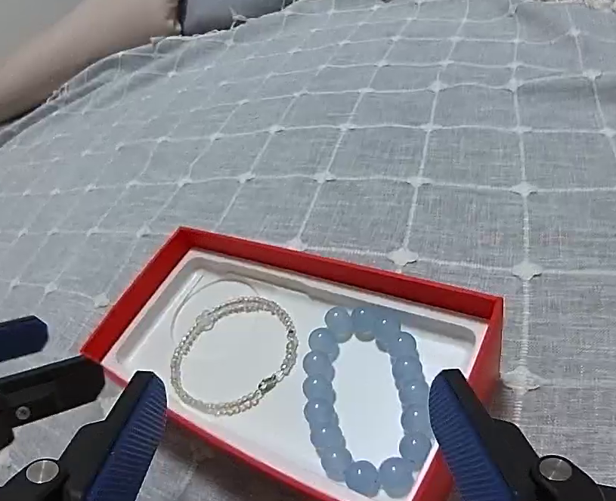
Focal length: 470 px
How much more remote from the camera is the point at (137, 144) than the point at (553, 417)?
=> About 333 mm.
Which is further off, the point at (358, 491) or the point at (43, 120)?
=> The point at (43, 120).
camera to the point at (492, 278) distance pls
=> About 241 mm.
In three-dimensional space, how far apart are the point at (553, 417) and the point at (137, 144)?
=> About 494 mm.
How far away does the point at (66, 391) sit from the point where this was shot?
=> About 148 mm.
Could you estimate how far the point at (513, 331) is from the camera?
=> About 214 mm.
